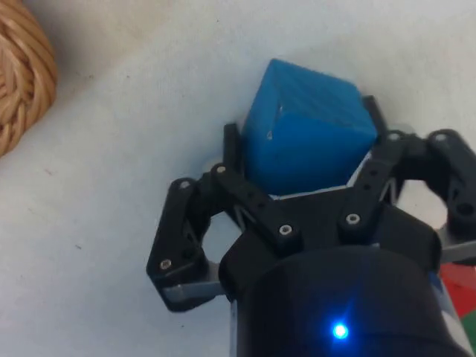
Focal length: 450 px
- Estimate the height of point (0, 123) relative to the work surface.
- 6.2 centimetres.
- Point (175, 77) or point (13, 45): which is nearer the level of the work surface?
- Point (175, 77).
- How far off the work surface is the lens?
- 21.3 centimetres.
